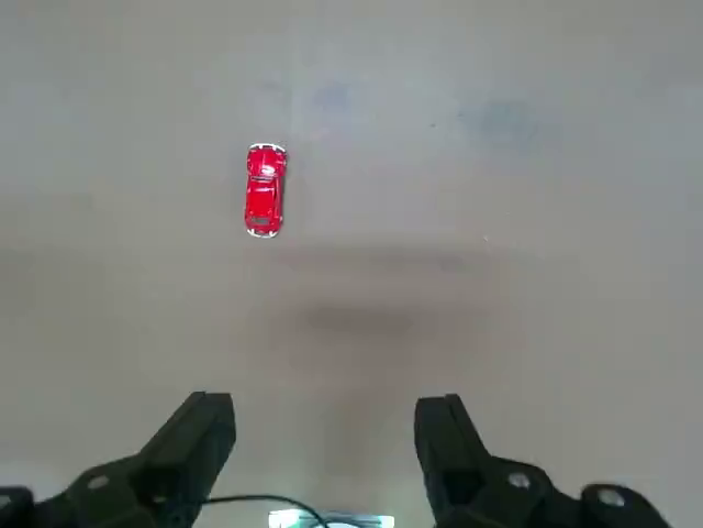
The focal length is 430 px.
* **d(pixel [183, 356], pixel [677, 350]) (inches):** 27.5
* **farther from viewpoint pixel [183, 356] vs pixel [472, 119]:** pixel [183, 356]
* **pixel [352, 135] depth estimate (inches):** 20.8
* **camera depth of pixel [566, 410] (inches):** 24.3
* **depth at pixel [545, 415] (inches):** 24.4
